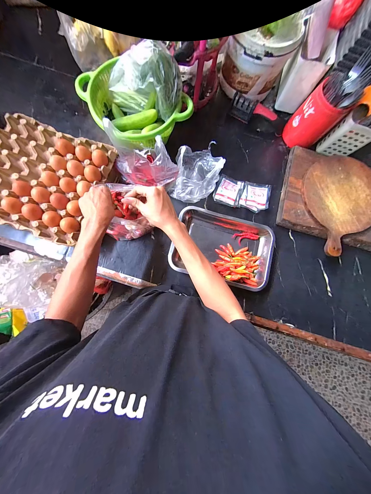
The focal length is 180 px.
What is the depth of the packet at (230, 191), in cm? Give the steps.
Endpoints: (232, 179), (223, 204)
Real size ≈ 9.0 cm
Apparent size = √((232 − 223)² + (204 − 179)²) = 27 px
Depth = focal length × real size ÷ apparent size = 180 × 9.0 ÷ 27 = 60.0 cm
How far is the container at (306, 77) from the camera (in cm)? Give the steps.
Endpoints: (336, 30), (275, 110)
Real size ≈ 33.0 cm
Apparent size = √((336 − 275)² + (110 − 30)²) = 101 px
Depth = focal length × real size ÷ apparent size = 180 × 33.0 ÷ 101 = 58.8 cm
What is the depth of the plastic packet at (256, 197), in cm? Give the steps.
Endpoints: (239, 198), (268, 203)
Real size ≈ 9.9 cm
Apparent size = √((268 − 239)² + (203 − 198)²) = 29 px
Depth = focal length × real size ÷ apparent size = 180 × 9.9 ÷ 29 = 61.4 cm
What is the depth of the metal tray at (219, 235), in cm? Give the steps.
Endpoints: (171, 243), (270, 271)
Real size ≈ 31.9 cm
Apparent size = √((270 − 171)² + (271 − 243)²) = 103 px
Depth = focal length × real size ÷ apparent size = 180 × 31.9 ÷ 103 = 55.7 cm
